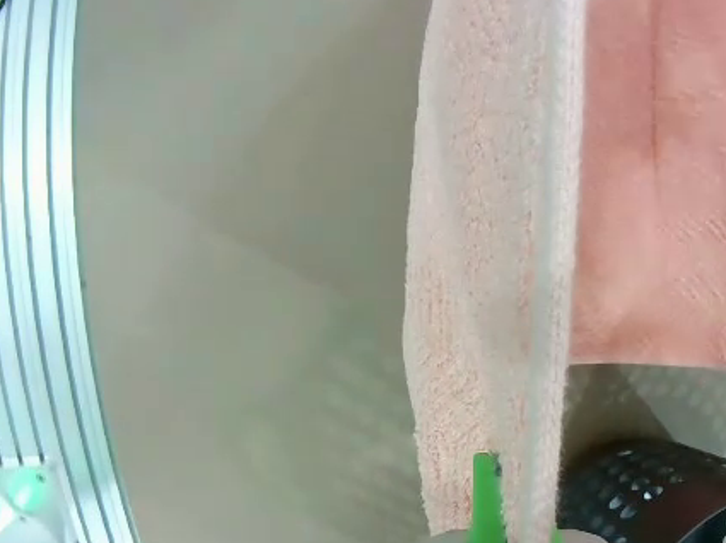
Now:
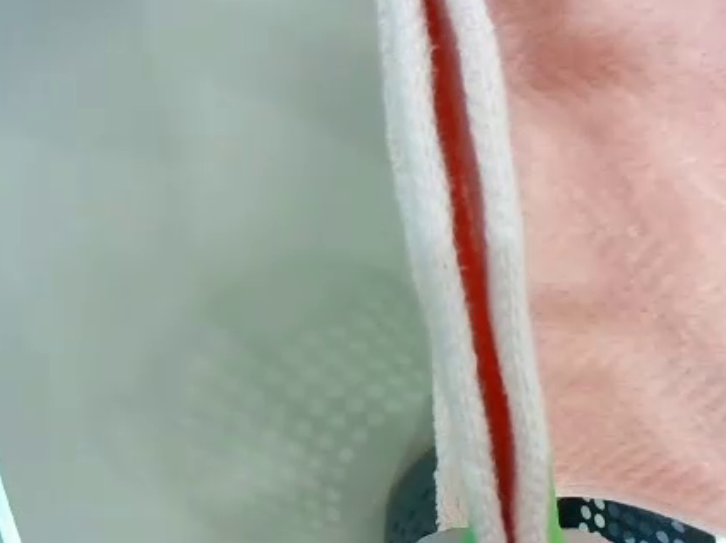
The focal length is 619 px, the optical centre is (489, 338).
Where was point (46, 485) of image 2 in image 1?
[171, 492]
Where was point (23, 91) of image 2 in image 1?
[145, 89]
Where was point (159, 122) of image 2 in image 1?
[294, 119]
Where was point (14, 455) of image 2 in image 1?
[136, 461]
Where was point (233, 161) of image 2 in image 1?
[373, 159]
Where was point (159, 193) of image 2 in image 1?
[296, 192]
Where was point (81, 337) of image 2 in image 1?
[212, 340]
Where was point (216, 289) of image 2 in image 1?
[357, 290]
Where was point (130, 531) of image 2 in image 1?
[259, 541]
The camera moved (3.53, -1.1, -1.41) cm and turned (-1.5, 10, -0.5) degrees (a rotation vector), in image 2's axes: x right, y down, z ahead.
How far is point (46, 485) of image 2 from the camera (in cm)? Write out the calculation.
Match in image 1: (171, 492)
Lens distortion: too large to triangulate
Depth ≈ 41.5 cm
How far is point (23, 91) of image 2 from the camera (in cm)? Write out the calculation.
Match in image 1: (145, 89)
Lens distortion: too large to triangulate
Depth ≈ 34.8 cm
